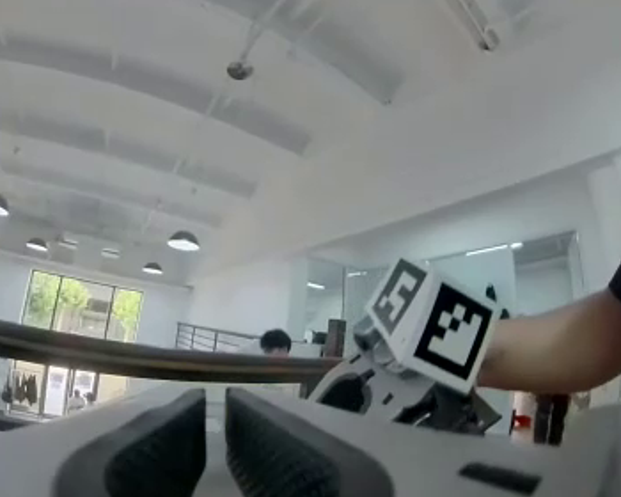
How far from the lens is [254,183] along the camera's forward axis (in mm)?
4904

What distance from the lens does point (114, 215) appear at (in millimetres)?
4771

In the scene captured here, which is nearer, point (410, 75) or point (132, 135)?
point (410, 75)

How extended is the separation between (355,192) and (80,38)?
3523 mm

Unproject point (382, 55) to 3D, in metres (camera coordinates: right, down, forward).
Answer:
(0.841, -1.902, 2.503)

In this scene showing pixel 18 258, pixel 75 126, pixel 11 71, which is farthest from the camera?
pixel 18 258

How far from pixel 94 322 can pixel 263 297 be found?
13.747 feet

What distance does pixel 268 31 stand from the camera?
202.2cm

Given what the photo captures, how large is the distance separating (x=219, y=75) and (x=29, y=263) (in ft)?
19.777

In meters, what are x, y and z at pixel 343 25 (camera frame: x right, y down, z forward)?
(0.448, -2.024, 2.174)

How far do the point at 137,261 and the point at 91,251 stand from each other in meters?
1.165

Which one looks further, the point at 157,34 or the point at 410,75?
the point at 410,75

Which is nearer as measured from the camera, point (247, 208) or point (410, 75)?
point (410, 75)

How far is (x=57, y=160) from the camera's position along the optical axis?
3177mm

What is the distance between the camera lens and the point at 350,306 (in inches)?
197.00

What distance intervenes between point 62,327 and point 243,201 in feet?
16.936

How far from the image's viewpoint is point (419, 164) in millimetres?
2563

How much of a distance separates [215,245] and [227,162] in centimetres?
228.3

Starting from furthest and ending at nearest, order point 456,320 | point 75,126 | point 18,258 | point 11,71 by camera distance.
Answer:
1. point 18,258
2. point 75,126
3. point 11,71
4. point 456,320

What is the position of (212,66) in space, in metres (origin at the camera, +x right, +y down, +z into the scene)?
(-0.943, -2.053, 2.509)

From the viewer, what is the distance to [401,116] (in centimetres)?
280.3

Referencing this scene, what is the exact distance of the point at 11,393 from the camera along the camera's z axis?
3.323 metres

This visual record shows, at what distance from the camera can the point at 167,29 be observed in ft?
6.428
